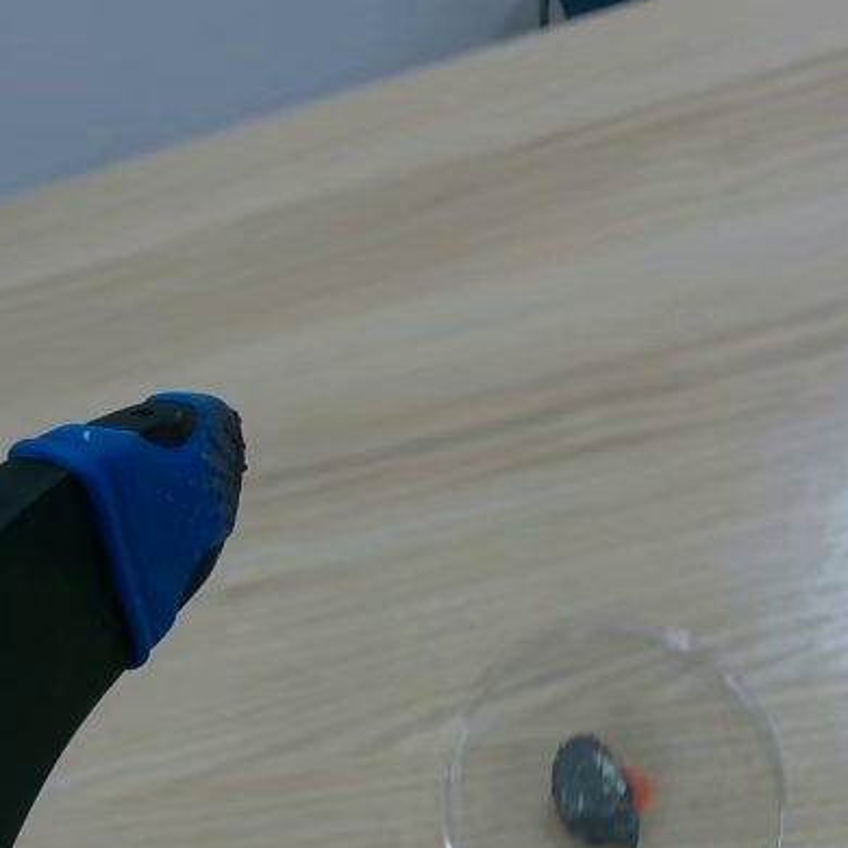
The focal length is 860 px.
Width of the dark stone near (594, 799) greater than 0.87 centimetres?

yes

What's the distance to the dark stone near (594, 799) from the camera position? Roughly is fine. Spell it out.

twenty-one centimetres

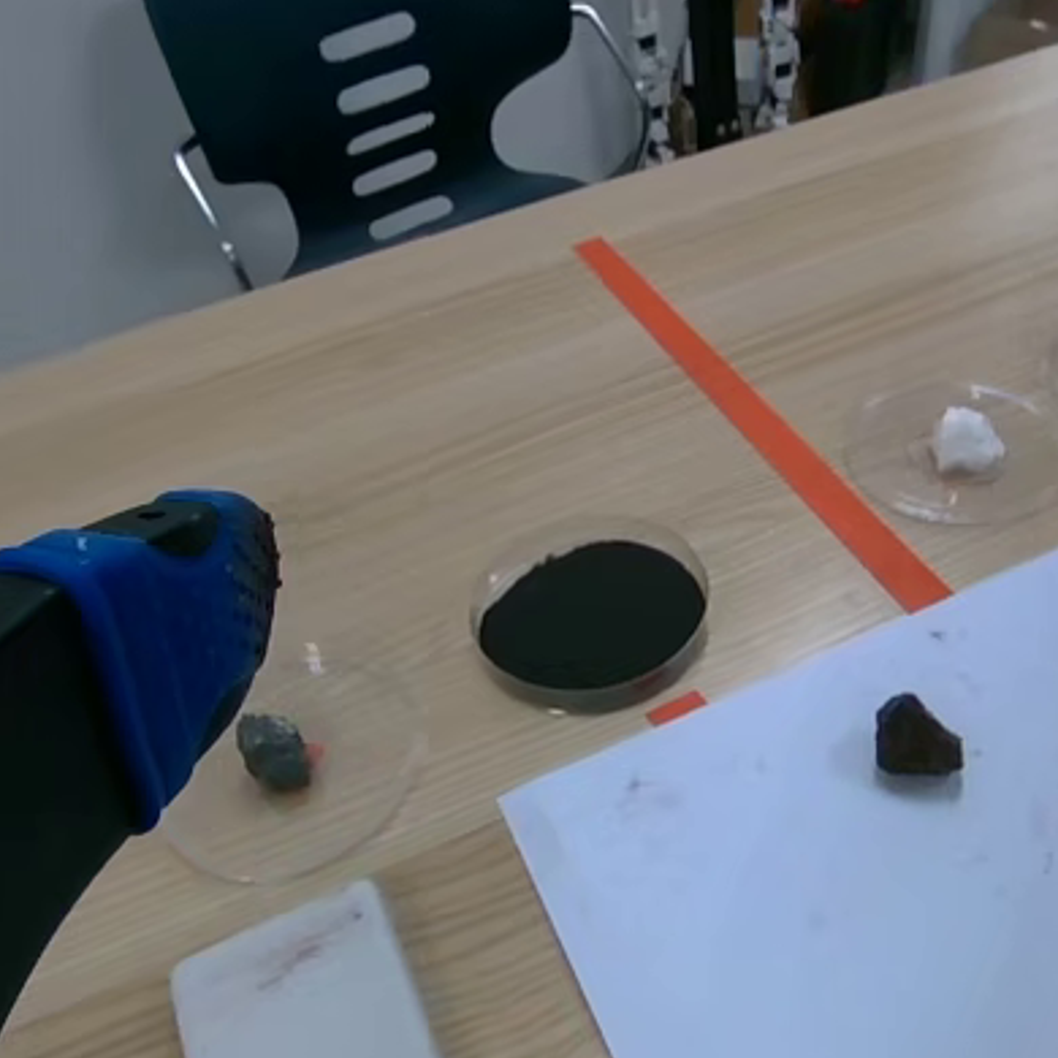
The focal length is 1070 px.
What's the distance to the dark stone near (912, 741) from the camera position? Roughly is fine. Spell it out.

thirty-two centimetres

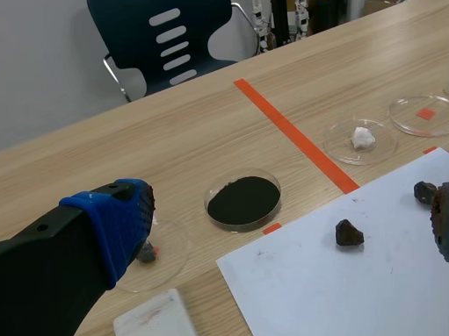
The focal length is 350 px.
What's the distance to the dark stone near (348, 235) from the camera position? Roughly is fine. Spell it out.

thirty-two centimetres

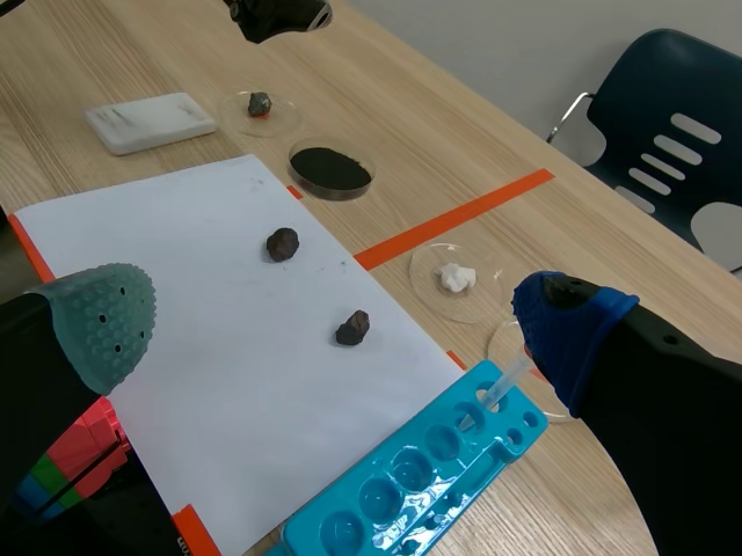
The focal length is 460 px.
What's the distance to the dark stone near (282, 243) from the camera position? Roughly is fine. Spell it out.

thirty-six centimetres

